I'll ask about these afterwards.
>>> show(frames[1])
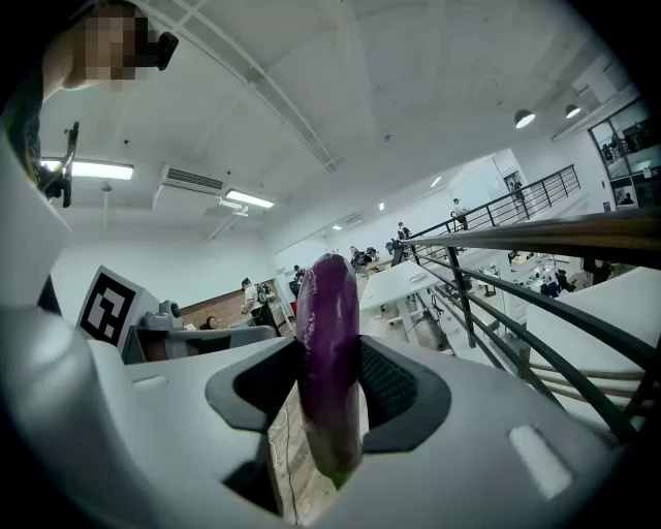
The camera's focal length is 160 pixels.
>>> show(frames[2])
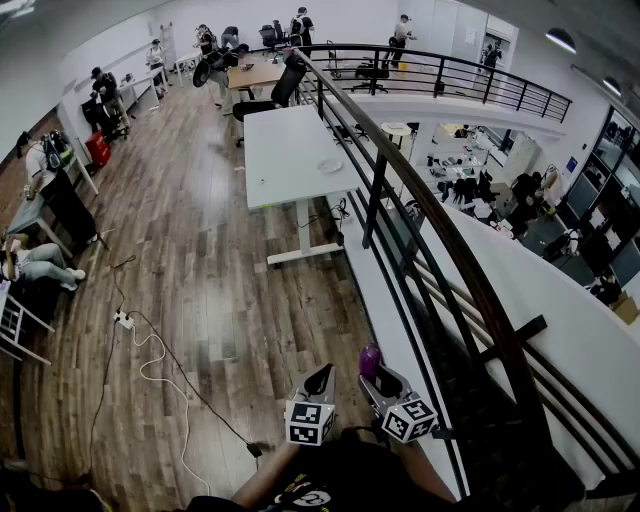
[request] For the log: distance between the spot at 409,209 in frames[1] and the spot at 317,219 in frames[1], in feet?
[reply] 19.1
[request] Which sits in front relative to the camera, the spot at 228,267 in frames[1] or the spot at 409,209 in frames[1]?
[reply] spot at 228,267 in frames[1]
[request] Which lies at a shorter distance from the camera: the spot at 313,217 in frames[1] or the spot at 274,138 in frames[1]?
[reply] spot at 274,138 in frames[1]
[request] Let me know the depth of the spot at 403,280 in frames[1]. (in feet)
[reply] 4.2
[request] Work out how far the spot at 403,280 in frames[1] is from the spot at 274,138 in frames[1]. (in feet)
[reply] 9.5
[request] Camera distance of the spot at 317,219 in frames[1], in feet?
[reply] 13.7
